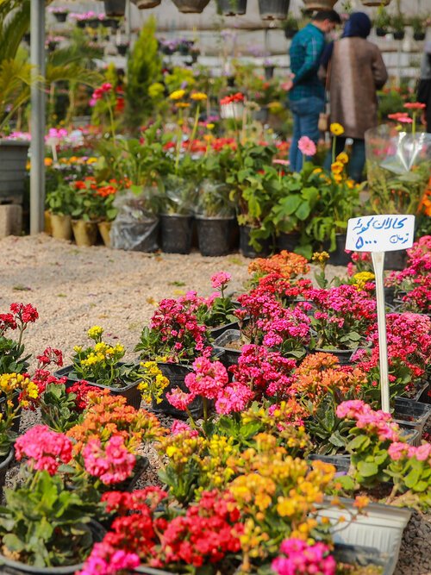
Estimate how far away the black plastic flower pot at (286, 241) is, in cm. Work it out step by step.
Edge pixels: (275, 241), (299, 241)
Physical size: about 17.2 cm
Apparent size = 299 - 275 = 24 px
Focal length: about 820 px
Depth = focal length * physical size / apparent size = 820 * 17.2 / 24 = 587.7 cm
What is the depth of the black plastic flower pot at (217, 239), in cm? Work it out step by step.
Edge pixels: (214, 218), (214, 257)
Physical size: about 28.5 cm
Apparent size = 257 - 218 = 39 px
Depth = focal length * physical size / apparent size = 820 * 28.5 / 39 = 599.2 cm
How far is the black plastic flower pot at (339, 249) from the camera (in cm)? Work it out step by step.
Edge pixels: (339, 233), (339, 265)
Physical size: about 21.8 cm
Apparent size = 265 - 233 = 32 px
Depth = focal length * physical size / apparent size = 820 * 21.8 / 32 = 558.6 cm
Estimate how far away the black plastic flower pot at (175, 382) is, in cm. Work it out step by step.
Edge pixels: (177, 363), (177, 418)
Physical size: about 20.3 cm
Apparent size = 418 - 363 = 55 px
Depth = focal length * physical size / apparent size = 820 * 20.3 / 55 = 302.7 cm
